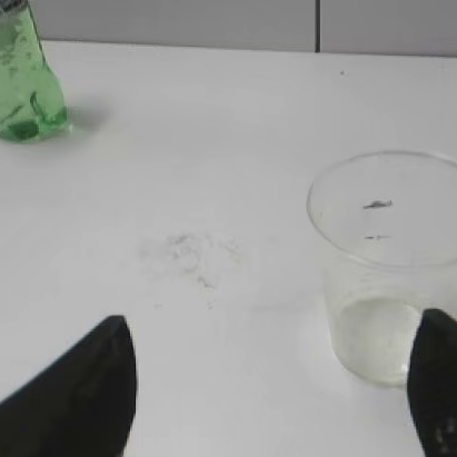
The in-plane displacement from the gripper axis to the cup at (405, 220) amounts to 2.6 inches to the right and 1.1 inches down.
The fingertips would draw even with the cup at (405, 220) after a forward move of 5.9 inches.
